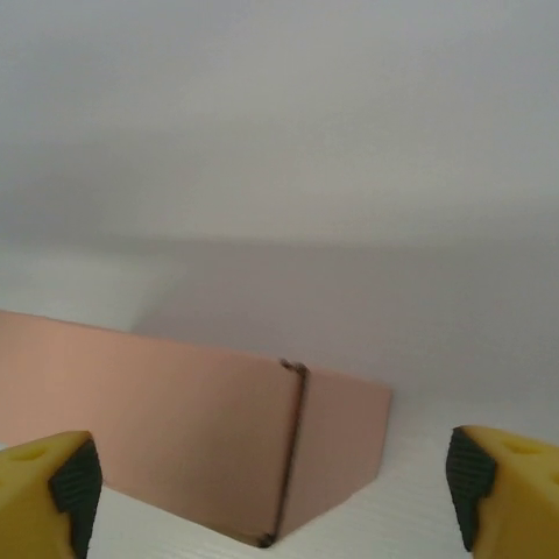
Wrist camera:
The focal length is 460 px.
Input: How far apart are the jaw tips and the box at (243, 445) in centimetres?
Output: 2.0 centimetres.
